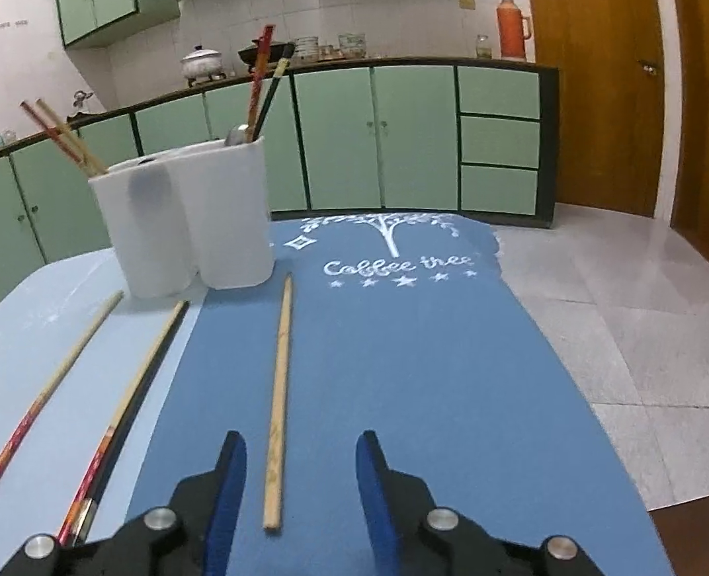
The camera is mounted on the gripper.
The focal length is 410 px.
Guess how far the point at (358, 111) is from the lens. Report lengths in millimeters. 1732 mm.
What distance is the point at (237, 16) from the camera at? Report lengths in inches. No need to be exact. 79 in.
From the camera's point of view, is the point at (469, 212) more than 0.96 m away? Yes.
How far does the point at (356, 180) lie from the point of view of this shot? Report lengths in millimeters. 1903 mm.
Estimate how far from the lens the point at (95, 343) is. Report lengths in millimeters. 280 mm.
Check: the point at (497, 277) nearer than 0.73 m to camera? Yes.
